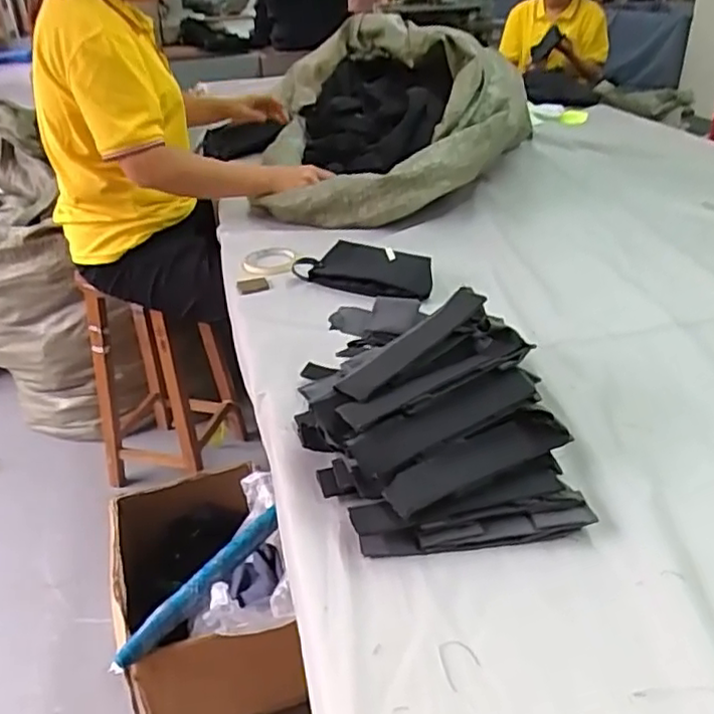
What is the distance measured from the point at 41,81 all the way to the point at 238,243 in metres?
0.46

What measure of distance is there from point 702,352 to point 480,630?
0.47m

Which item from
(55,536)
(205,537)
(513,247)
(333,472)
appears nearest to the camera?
(333,472)

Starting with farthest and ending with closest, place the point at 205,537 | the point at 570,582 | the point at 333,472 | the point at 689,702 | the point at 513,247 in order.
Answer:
1. the point at 205,537
2. the point at 513,247
3. the point at 333,472
4. the point at 570,582
5. the point at 689,702

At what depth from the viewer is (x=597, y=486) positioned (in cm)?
61.5

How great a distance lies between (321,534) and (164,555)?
2.972 ft

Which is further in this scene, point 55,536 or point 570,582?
point 55,536

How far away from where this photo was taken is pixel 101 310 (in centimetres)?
149.5

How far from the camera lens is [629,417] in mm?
688

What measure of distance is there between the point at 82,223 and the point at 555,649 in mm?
1216

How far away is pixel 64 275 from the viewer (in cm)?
167.7

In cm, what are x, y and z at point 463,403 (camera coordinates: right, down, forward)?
(9.8, 4.3, 61.1)

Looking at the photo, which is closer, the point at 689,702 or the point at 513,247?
the point at 689,702

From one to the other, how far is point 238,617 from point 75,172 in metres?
0.89

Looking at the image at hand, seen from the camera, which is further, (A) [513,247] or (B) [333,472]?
(A) [513,247]

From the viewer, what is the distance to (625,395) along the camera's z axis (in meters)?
0.71

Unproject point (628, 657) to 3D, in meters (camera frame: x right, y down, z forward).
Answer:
(0.189, 0.210, 0.461)

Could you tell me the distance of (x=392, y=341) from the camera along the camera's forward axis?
0.68 meters

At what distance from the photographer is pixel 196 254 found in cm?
131.2

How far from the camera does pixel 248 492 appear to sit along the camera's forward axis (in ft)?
4.43

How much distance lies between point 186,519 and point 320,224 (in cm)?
66.9

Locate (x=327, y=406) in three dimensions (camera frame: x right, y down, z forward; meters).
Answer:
(-0.028, 0.047, 0.626)

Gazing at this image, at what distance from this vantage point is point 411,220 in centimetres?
120.1
